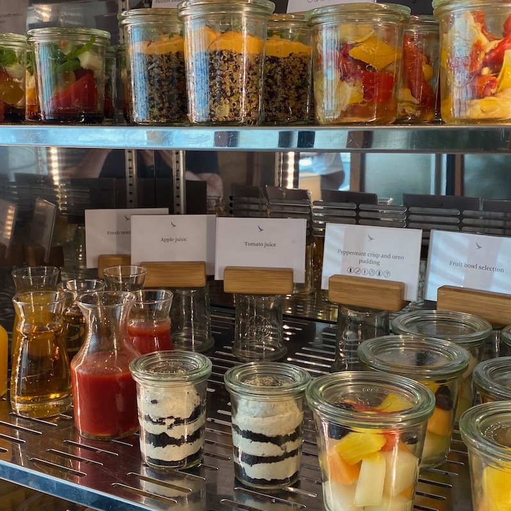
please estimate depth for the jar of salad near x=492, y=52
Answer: 75.3cm
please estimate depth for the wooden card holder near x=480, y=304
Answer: 96.9cm
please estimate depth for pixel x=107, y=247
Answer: 117.9cm
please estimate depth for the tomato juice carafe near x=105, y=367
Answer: 94.6cm
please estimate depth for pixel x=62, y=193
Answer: 124.7cm
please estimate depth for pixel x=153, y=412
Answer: 88.8cm
